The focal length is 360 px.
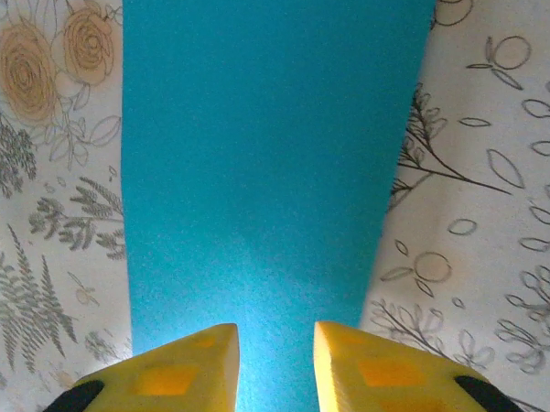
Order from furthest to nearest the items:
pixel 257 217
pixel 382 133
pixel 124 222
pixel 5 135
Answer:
pixel 5 135, pixel 124 222, pixel 257 217, pixel 382 133

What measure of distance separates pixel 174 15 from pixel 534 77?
0.327 ft

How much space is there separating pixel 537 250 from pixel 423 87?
48mm

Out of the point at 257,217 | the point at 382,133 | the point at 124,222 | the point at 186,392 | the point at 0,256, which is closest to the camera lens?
the point at 186,392

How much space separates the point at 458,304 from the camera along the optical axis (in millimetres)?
97

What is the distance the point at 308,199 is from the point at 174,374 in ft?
0.20

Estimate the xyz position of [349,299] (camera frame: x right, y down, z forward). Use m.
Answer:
(0.023, 0.029, 0.111)

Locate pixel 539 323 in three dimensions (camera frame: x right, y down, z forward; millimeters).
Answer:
(67, 30, 90)

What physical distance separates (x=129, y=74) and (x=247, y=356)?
11.2 centimetres

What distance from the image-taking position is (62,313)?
0.19m

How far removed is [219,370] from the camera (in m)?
0.07

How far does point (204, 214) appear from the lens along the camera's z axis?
0.13 meters

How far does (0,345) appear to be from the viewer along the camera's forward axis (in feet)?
0.75

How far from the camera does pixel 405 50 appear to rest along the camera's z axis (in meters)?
0.09

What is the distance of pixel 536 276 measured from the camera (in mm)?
87

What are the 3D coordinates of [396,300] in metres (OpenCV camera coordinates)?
(0.036, 0.028, 0.105)

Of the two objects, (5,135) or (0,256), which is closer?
(5,135)

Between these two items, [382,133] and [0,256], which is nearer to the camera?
[382,133]

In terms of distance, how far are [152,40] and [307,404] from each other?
0.14 metres

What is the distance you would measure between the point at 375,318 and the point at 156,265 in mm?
87

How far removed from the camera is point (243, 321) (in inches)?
5.17

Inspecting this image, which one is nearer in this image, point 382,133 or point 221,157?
point 382,133

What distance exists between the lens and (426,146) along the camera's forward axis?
0.296ft
